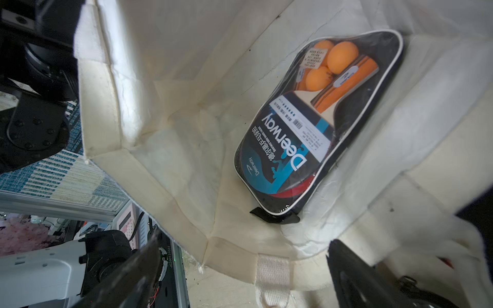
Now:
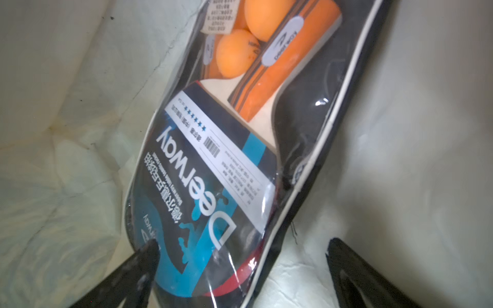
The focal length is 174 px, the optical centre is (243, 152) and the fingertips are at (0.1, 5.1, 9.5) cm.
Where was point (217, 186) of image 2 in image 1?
[298, 142]
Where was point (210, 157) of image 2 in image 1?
[296, 129]
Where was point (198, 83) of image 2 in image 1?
[293, 92]
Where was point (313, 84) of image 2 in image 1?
[357, 98]
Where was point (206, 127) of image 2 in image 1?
[295, 114]
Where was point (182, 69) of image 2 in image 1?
[283, 83]
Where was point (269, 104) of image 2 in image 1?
[334, 105]
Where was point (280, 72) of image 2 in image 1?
[342, 91]
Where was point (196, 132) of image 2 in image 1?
[289, 116]
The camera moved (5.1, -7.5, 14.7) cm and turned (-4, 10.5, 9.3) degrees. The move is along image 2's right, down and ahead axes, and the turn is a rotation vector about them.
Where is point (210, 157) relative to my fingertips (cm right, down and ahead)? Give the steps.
In image 1: (296, 129)
Lens distortion: small, but non-square pixels can throw off triangulation
Depth by eye ≈ 13.0 cm
Right of the camera = (x − centre x) × depth ÷ focal length = (210 − 243) × 13.0 ÷ 174 = -2.5 cm
Down from the camera = (y − centre y) × depth ÷ focal length = (157 − 152) × 13.0 ÷ 174 = 0.4 cm
Offset = (right, down, depth) − fingertips = (-2.5, 0.4, 13.0) − (0.1, 5.1, 9.5) = (-2.6, -4.7, 3.5) cm
Between the fingers? no
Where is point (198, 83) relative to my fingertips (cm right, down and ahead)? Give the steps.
In image 1: (293, 92)
Lens distortion: small
Without the rotation = (293, 92) rotated by (4, -10.5, -9.3) degrees = (250, 75)
Disparity in x = 250 − 198 = 52 px
Pixels from centre = 250 − 243 = 7 px
Depth = (focal length × move right − pixels from centre × move ahead) ÷ disparity = (174 × 5.1 − 7 × 14.7) ÷ 52 = (887.4 − 102.9) ÷ 52 = 784.5 ÷ 52 = 15.1 cm
Right of the camera ≈ -3.9 cm
Down from the camera ≈ -5.6 cm
Offset = (right, down, depth) − fingertips = (-3.9, -5.6, 15.1) − (0.1, 5.1, 9.5) = (-4.0, -10.7, 5.6) cm
Between the fingers? no
